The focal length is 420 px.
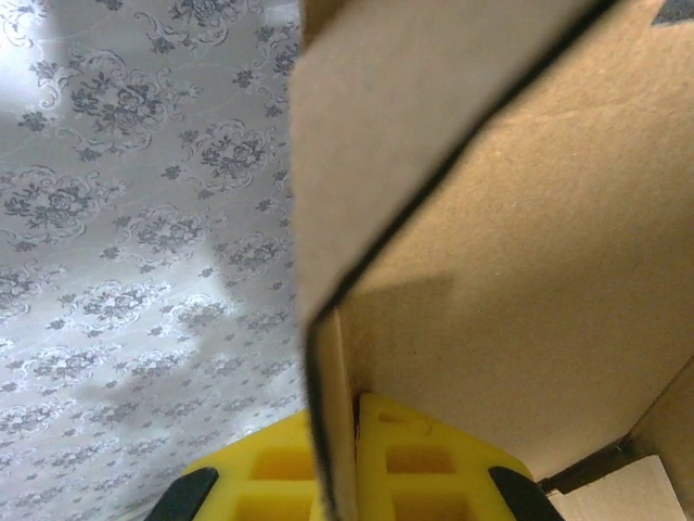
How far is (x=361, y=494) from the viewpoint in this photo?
0.197 feet

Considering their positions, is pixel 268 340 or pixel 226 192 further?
pixel 268 340

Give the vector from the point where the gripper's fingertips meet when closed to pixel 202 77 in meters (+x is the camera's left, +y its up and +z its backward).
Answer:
(0.098, 0.157, -0.185)

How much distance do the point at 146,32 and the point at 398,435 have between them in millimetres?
269

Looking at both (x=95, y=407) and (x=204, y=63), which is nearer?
(x=204, y=63)

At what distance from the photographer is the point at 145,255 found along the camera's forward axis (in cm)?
35.4

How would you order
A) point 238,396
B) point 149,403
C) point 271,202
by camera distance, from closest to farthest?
point 271,202, point 149,403, point 238,396

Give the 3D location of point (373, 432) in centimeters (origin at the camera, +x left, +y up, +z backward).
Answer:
(-0.4, -3.1, -7.6)

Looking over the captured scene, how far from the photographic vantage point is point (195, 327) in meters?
0.448

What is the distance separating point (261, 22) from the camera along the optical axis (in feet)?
0.892

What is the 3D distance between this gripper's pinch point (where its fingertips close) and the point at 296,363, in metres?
0.533

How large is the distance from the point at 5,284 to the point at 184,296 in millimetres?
138

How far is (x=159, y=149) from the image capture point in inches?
11.72

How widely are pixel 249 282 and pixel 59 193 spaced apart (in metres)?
0.195

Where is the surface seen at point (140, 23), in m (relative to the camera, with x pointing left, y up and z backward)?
(0.120, 0.137, -0.241)

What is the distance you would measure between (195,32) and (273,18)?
0.051m

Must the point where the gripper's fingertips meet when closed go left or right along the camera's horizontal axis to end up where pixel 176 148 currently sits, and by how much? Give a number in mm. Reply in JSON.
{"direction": "left", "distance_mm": 125}

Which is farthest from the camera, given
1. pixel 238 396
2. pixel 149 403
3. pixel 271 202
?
pixel 238 396

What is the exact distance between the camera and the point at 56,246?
310mm

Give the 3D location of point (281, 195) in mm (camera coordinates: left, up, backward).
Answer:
(60, 58, -381)

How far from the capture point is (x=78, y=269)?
1.089 feet

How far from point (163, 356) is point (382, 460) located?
444 millimetres

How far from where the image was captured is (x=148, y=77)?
10.32 inches

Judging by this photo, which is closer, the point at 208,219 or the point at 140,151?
the point at 140,151

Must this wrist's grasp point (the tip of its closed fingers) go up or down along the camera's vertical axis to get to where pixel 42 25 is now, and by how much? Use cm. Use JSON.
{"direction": "up", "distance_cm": 16.0}

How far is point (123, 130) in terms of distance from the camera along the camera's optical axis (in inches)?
10.91

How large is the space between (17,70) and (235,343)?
344mm
